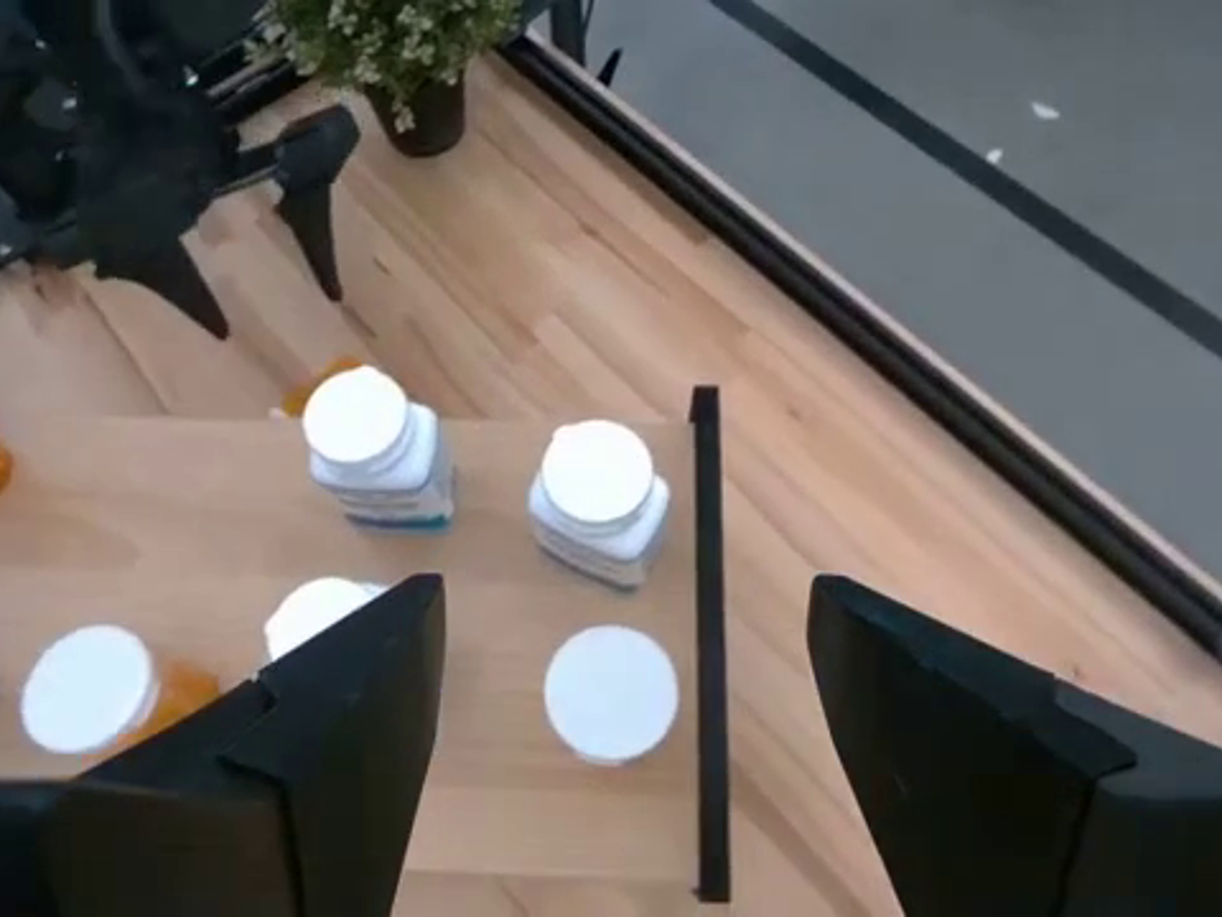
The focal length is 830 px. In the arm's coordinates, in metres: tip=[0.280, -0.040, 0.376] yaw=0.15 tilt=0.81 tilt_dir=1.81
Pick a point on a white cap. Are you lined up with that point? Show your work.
White cap: pixel (612, 676)
Spot straight below the gripper: (644, 755)
Gap right in the image ≈ -0.010 m
Gap up in the image ≈ 0.026 m
Image right, in the arm's axes = (cos(yaw), sin(yaw)) = (cos(0.15), sin(0.15)) = (0.989, 0.149)
Image up, in the arm's axes = (-sin(yaw), cos(yaw)) = (-0.149, 0.989)
Move = gap right × image right + gap up × image up = -0.010 × (0.989, 0.149) + 0.026 × (-0.149, 0.989) = (-0.014, 0.024) m
New position = tip + move = (0.280, -0.040) + (-0.014, 0.024) = (0.266, -0.016) m
Length of the move = √((-0.014)² + 0.024²) = 0.028 m
Lined up (within 0.02 m)? 0.028 ≥ 0.02, so no
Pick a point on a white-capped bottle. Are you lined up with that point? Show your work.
White-capped bottle: pixel (380, 459)
Spot straight below the gripper: (644, 755)
Gap right in the image ≈ -0.093 m
Gap up in the image ≈ 0.103 m
Image right, in the arm's axes = (cos(yaw), sin(yaw)) = (cos(0.15), sin(0.15)) = (0.989, 0.149)
Image up, in the arm's axes = (-sin(yaw), cos(yaw)) = (-0.149, 0.989)
Move = gap right × image right + gap up × image up = -0.093 × (0.989, 0.149) + 0.103 × (-0.149, 0.989) = (-0.107, 0.088) m
New position = tip + move = (0.280, -0.040) + (-0.107, 0.088) = (0.173, 0.048) m
Length of the move = √((-0.107)² + 0.088²) = 0.139 m
Lined up (within 0.02 m)? 0.139 ≥ 0.02, so no
